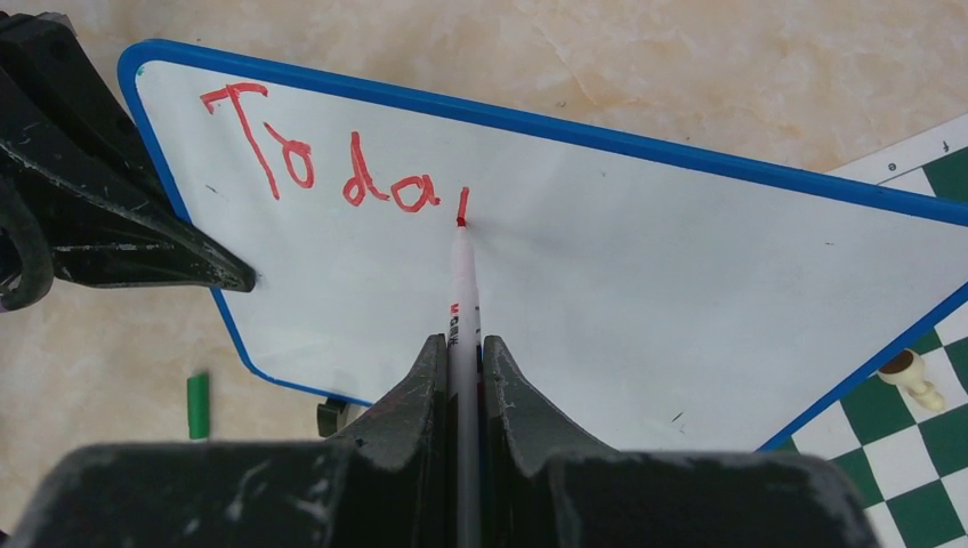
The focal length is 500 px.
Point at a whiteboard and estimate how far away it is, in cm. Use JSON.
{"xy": [707, 282], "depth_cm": 17.9}
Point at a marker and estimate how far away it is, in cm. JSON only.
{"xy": [465, 307], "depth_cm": 14.5}
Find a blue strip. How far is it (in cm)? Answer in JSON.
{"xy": [155, 50], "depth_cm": 15.9}
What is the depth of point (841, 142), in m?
0.319
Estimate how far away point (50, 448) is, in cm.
33.5
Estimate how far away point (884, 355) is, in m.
0.189
